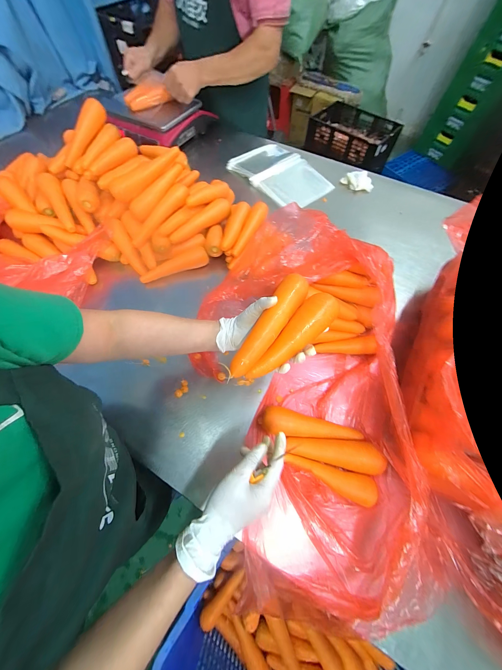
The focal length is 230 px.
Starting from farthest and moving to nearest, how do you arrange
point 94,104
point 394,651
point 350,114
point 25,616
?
point 350,114
point 94,104
point 394,651
point 25,616

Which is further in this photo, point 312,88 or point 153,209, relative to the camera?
point 312,88

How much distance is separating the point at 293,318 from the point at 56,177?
2.415 ft

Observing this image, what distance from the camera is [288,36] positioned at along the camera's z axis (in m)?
1.696

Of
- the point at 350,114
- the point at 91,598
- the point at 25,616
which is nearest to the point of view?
the point at 25,616

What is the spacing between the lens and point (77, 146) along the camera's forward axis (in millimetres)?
603

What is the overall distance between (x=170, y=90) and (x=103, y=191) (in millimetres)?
443

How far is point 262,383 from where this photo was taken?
0.485 meters

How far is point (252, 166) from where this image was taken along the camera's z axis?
77.8 centimetres

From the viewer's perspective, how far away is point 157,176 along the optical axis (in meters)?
0.561

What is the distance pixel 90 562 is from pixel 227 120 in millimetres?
1284

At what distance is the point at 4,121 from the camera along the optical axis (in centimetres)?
88.6

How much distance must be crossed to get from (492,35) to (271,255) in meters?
2.457

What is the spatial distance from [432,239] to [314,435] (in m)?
0.673

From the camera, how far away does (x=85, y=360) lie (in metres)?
0.325

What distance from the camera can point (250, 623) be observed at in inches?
22.48

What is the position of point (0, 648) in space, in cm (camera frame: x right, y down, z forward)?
(-16.3, 20.4, 14.7)

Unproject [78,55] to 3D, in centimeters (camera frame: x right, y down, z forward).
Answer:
(-78.7, -127.4, 103.6)

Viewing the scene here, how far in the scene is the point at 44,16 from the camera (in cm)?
92.8

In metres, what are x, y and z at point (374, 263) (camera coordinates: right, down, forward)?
(0.231, -0.134, 0.426)

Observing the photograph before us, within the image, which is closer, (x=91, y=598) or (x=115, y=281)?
(x=91, y=598)

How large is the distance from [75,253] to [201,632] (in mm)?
1037
